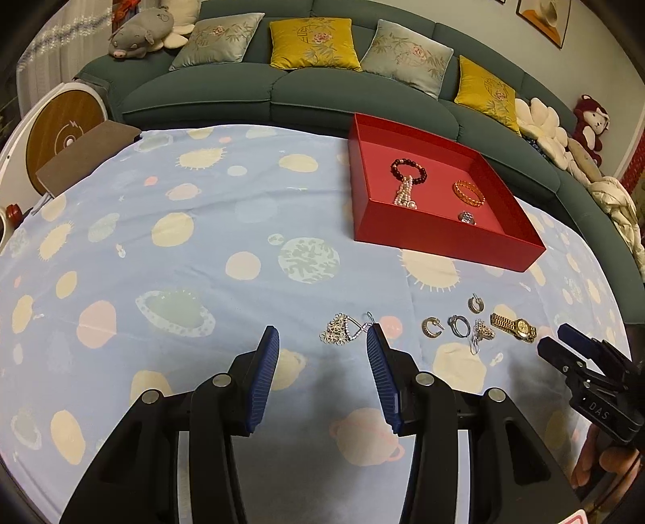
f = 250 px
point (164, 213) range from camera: 22 cm.
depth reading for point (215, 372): 14 cm.
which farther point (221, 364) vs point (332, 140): Point (332, 140).
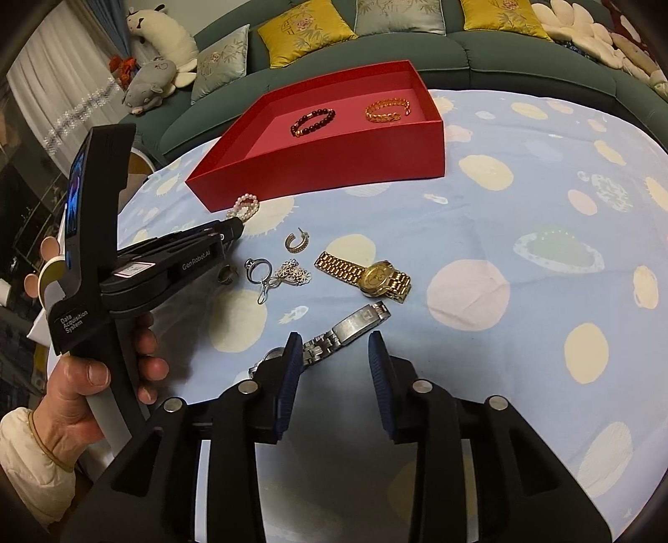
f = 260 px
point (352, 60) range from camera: 64 cm.
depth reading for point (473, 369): 10 cm.
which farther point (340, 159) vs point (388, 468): Point (340, 159).
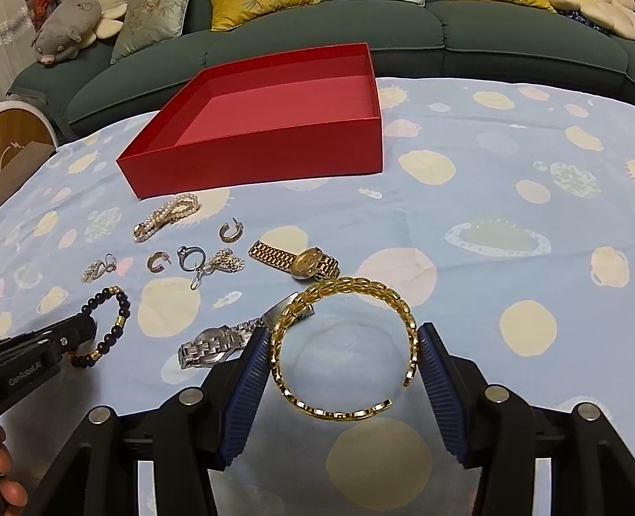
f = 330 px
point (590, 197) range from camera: 20 cm.
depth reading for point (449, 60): 74 cm.
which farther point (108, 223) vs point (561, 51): Point (561, 51).
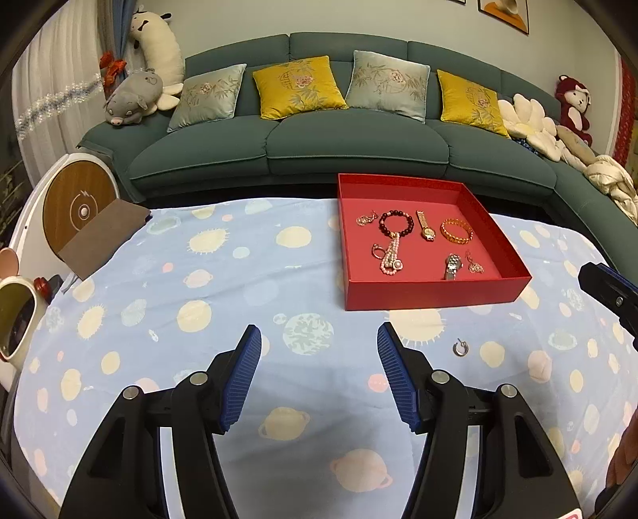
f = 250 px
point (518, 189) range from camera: 80 cm.
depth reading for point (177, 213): 41 cm.
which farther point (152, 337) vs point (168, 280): Point (168, 280).
